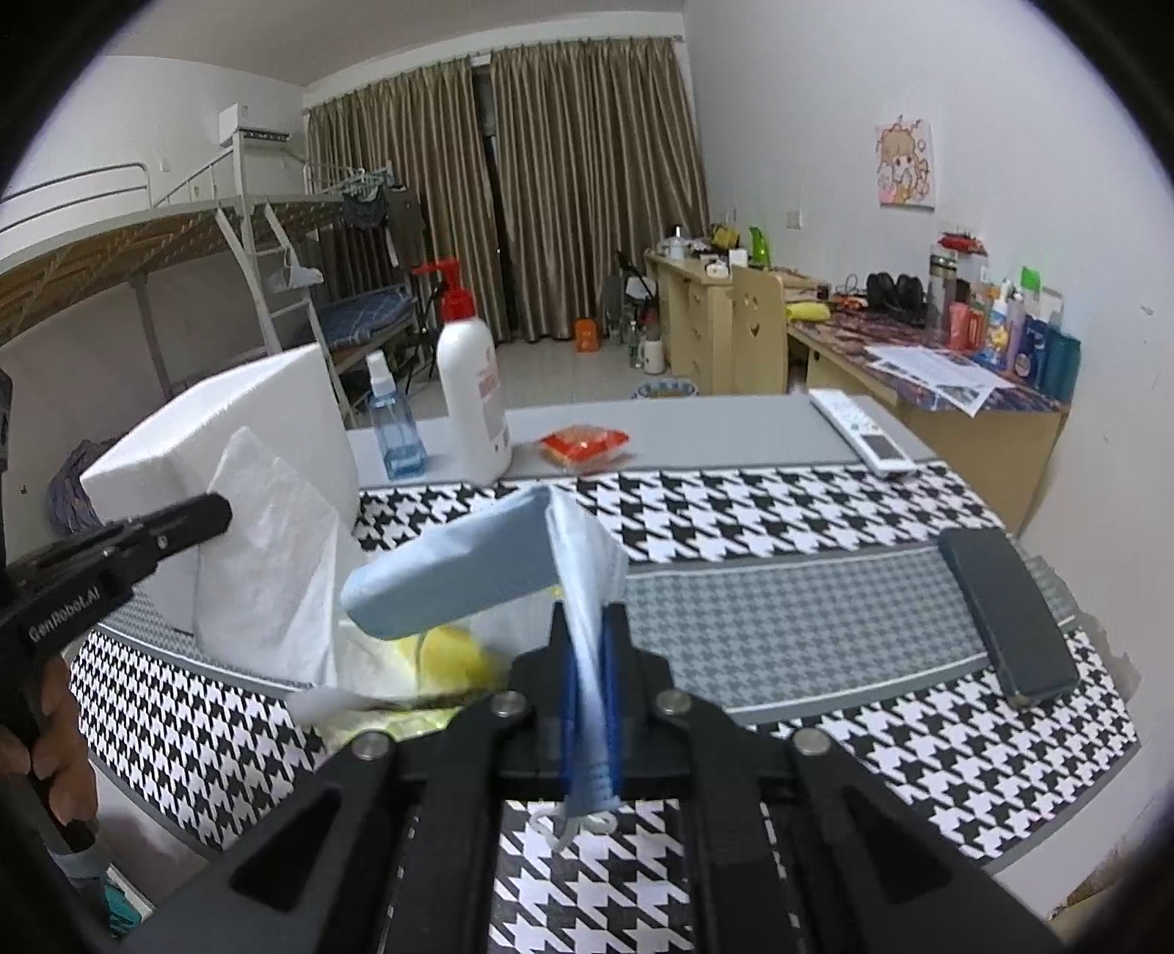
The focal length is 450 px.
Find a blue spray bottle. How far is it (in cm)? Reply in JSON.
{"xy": [397, 426], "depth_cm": 41.1}
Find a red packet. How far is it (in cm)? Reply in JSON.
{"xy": [584, 445], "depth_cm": 40.6}
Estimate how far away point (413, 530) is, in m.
0.36
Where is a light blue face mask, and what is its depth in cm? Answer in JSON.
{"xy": [456, 580], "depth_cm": 13.9}
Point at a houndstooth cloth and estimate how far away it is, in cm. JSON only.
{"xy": [771, 514], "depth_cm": 33.6}
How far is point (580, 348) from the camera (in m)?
3.33
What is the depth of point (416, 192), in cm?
294.5
